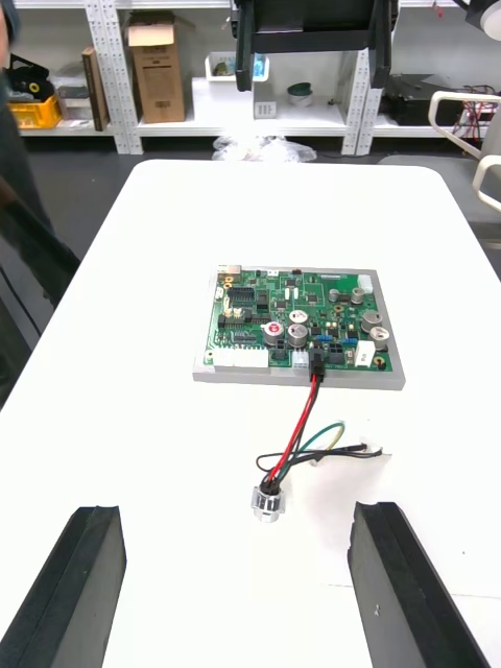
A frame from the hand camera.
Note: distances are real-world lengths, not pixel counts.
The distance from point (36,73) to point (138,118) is 63.2 cm.
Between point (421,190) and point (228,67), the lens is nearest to point (421,190).
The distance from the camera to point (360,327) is 42.7 cm.
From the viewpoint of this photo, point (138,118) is 247.7 cm away.
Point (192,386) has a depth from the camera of 54.7 cm.
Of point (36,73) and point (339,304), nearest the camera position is point (339,304).
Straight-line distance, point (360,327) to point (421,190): 64.8 cm.
